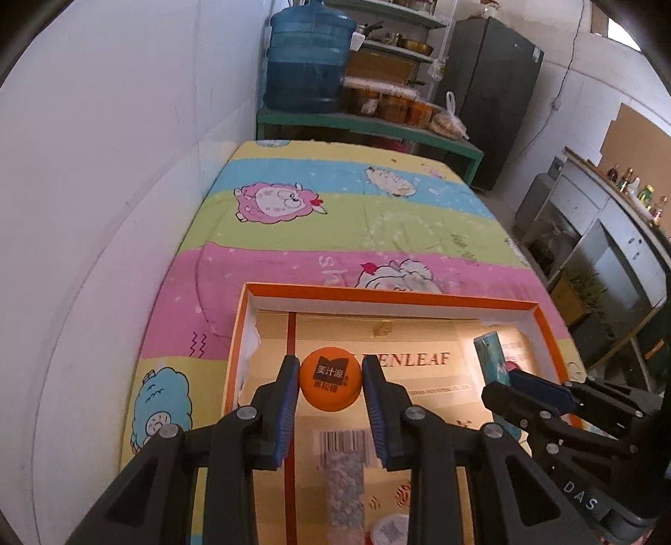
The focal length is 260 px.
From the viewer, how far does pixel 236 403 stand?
0.471 ft

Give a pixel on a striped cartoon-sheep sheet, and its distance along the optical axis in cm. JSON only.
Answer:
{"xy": [335, 219], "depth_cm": 32.1}

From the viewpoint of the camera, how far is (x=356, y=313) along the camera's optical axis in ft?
0.706

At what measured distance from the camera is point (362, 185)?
1.317ft

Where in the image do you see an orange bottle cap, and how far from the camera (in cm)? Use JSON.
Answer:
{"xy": [331, 381], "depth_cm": 10.9}

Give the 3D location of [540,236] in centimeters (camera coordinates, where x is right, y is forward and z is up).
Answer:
(117.7, 116.4, 23.5)

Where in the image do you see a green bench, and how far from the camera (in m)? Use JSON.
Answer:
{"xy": [365, 129], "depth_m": 0.755}

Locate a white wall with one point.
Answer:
[100,189]

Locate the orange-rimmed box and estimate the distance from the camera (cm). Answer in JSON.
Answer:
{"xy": [378, 296], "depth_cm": 20.4}

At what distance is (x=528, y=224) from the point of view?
4.100ft

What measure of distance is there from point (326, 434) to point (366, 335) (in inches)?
3.43

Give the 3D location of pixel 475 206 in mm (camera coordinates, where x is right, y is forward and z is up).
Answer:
(268, 444, 132)

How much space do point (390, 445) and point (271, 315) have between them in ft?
0.515

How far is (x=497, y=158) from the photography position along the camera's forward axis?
169.5cm

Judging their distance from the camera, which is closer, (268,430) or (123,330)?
(268,430)

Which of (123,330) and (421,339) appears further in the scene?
(421,339)

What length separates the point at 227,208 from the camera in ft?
1.022

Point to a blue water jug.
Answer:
(307, 60)

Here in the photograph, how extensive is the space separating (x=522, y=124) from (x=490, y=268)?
2.173 m

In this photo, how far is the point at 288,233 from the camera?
289 mm

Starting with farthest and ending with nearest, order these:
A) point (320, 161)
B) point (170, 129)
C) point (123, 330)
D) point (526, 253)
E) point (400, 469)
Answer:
1. point (526, 253)
2. point (320, 161)
3. point (170, 129)
4. point (123, 330)
5. point (400, 469)

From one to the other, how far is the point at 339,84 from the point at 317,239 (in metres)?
0.721

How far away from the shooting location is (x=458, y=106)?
142.9 centimetres
